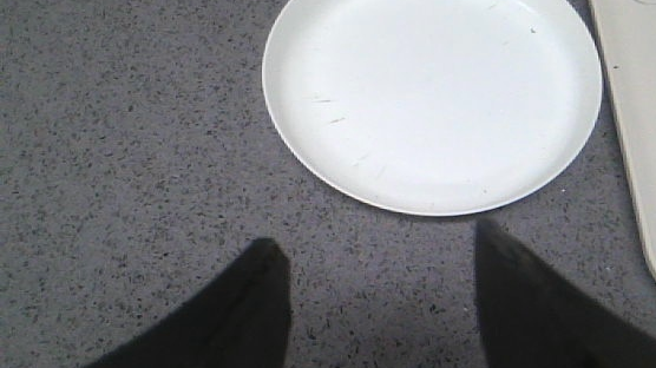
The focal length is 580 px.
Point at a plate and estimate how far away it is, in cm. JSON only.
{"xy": [431, 74], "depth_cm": 33.8}
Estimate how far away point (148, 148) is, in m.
0.316
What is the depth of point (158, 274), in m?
0.280
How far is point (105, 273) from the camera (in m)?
0.280
